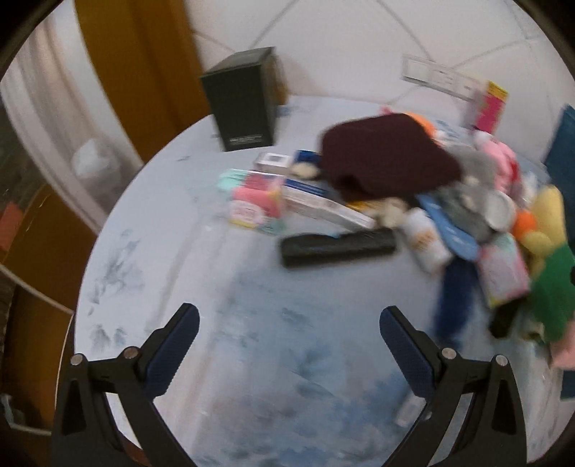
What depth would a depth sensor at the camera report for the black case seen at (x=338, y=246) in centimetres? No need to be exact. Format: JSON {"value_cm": 26}
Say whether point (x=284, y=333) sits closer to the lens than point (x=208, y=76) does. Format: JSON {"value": true}
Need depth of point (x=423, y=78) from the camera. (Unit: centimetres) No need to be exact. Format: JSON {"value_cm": 40}
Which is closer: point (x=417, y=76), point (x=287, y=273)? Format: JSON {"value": "point (x=287, y=273)"}
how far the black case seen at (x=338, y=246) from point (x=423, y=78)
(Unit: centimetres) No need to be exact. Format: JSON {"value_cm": 59}
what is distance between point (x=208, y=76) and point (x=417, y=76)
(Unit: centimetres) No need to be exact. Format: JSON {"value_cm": 55}
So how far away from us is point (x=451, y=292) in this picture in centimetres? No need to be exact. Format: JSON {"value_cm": 23}
